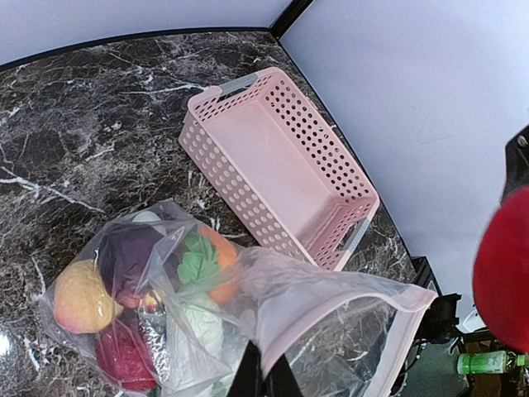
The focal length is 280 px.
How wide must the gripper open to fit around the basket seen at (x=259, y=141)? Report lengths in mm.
296 millimetres.
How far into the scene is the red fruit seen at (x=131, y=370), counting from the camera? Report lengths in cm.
19.0 centimetres.
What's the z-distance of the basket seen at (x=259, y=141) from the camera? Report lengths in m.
0.475 metres.
